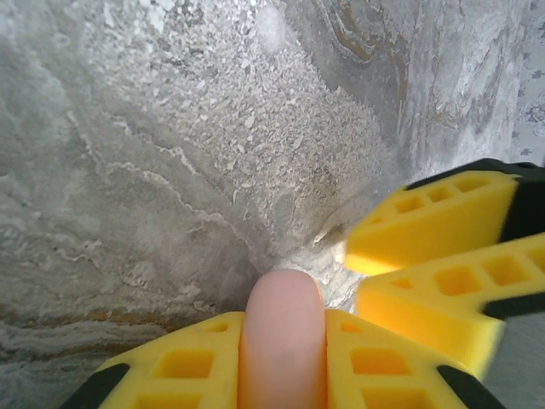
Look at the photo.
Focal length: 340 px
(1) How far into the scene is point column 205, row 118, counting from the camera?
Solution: Depth: 82 mm.
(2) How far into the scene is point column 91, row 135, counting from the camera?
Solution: Depth: 63 mm.
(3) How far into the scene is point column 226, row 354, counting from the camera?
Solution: Depth: 68 mm.
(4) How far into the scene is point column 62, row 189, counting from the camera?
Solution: Depth: 61 mm.
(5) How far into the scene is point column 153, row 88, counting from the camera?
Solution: Depth: 71 mm.
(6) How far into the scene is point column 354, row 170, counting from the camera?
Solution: Depth: 142 mm.
